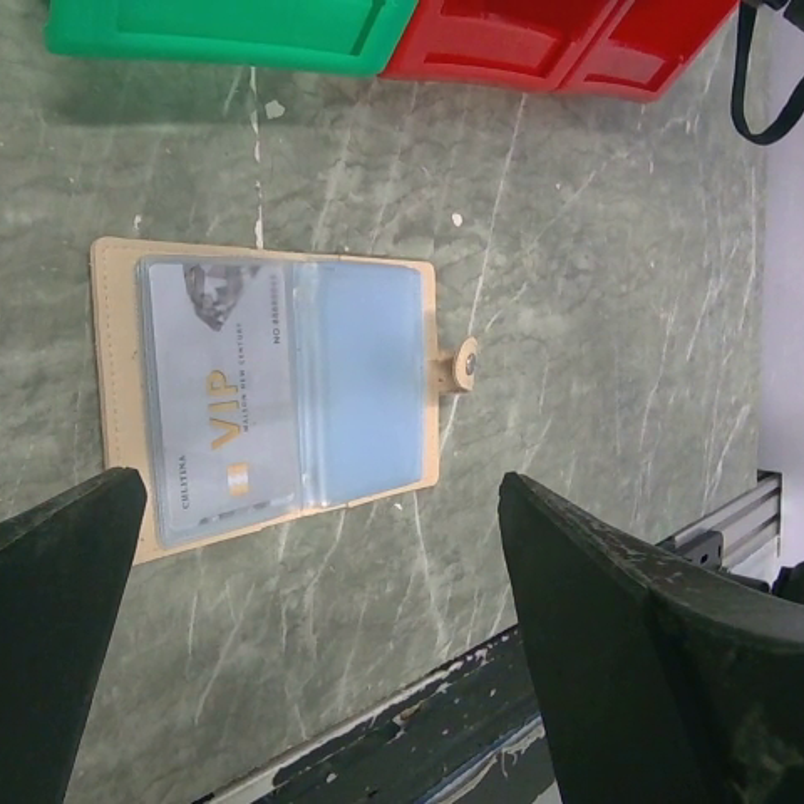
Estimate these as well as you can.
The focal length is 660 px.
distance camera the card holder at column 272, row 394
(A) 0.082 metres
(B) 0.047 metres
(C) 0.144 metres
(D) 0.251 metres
D
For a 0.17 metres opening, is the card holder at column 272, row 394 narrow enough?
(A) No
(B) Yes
B
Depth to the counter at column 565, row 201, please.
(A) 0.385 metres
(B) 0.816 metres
A
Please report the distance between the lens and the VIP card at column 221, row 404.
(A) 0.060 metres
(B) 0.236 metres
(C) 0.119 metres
B
